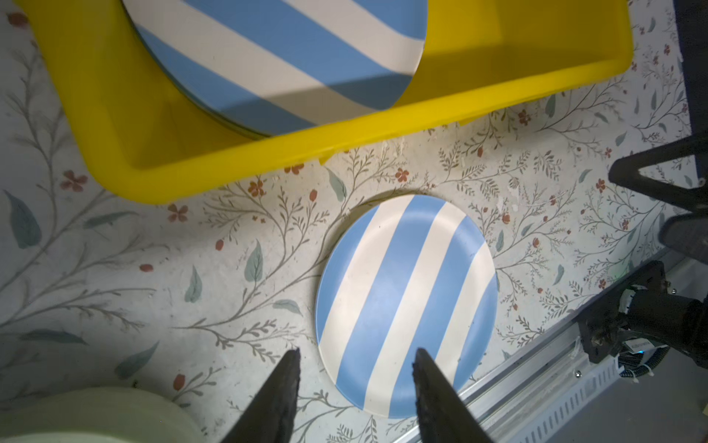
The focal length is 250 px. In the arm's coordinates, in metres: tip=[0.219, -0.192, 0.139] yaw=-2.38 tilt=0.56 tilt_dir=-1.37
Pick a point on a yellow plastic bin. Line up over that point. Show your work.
Yellow plastic bin: at (507, 52)
Going straight down, the gripper lands at: (303, 284)
Gap right in the picture ≈ 0.223 m
Gap up in the picture ≈ 0.227 m
Picture right, in the arm's axes = (cos(yaw), sin(yaw)) = (cos(-2.38), sin(-2.38)) = (-0.724, -0.690)
Picture up, in the arm's axes = (-sin(yaw), cos(yaw)) = (0.690, -0.724)
Move = gap right * picture right + gap up * picture up = 0.223 * (-0.724, -0.690) + 0.227 * (0.690, -0.724) = (-0.005, -0.318) m
Goal = tip + move = (0.219, -0.192) + (-0.005, -0.318) = (0.214, -0.510) m
Length of the move = sqrt((-0.005)^2 + (-0.318)^2) = 0.318 m
Lined up before the move (within 0.02 m)? 0.318 >= 0.02, so no
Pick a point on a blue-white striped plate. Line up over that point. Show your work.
Blue-white striped plate: at (406, 294)
Going straight down, the gripper lands at: (303, 284)
Gap right in the picture ≈ 0.099 m
Gap up in the picture ≈ -0.016 m
Picture right, in the arm's axes = (cos(yaw), sin(yaw)) = (cos(-2.38), sin(-2.38)) = (-0.724, -0.690)
Picture up, in the arm's axes = (-sin(yaw), cos(yaw)) = (0.690, -0.724)
Move = gap right * picture right + gap up * picture up = 0.099 * (-0.724, -0.690) + (-0.016) * (0.690, -0.724) = (-0.083, -0.057) m
Goal = tip + move = (0.219, -0.192) + (-0.083, -0.057) = (0.136, -0.249) m
Length of the move = sqrt((-0.083)^2 + (-0.057)^2) = 0.101 m
Lined up before the move (within 0.02 m)? 0.101 >= 0.02, so no
